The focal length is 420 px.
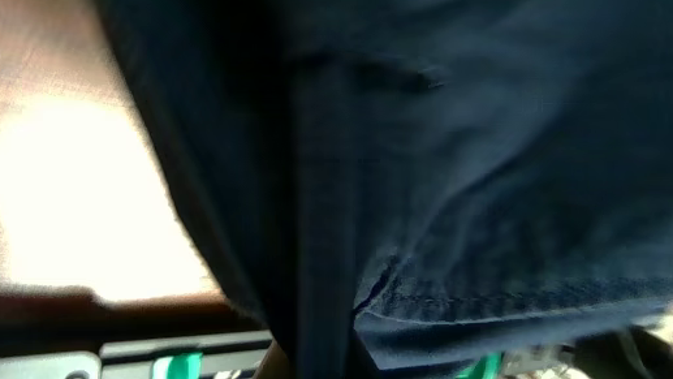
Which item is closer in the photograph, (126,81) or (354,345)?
(354,345)

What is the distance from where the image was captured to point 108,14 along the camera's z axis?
6.24 inches

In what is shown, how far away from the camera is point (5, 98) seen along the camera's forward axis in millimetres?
152

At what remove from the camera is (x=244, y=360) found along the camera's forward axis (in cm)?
22.8

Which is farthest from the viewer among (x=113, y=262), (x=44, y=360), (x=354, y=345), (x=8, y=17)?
(x=113, y=262)

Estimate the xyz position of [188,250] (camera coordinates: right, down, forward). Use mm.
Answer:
(-75, 31, 209)

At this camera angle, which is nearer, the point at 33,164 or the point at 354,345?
the point at 354,345

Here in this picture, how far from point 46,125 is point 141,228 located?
0.06 m

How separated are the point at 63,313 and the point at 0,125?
0.296ft

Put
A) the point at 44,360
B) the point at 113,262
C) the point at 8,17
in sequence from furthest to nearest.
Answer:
the point at 113,262 > the point at 44,360 > the point at 8,17

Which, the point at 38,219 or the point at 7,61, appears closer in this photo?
the point at 7,61

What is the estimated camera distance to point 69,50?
6.18 inches

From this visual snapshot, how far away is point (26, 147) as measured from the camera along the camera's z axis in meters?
0.16

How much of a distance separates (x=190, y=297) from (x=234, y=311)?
0.095 feet

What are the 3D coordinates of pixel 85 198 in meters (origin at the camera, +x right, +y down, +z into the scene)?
(-0.109, 0.004, 0.178)

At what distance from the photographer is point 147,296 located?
0.682 feet

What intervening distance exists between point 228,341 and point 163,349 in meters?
0.03

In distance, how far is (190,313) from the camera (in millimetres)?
223

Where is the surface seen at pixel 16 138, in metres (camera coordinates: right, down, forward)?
(-0.125, -0.020, 0.158)

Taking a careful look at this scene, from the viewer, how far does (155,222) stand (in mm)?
196

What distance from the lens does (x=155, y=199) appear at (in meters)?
0.19

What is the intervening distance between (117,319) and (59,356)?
33mm

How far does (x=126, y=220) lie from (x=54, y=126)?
0.05m
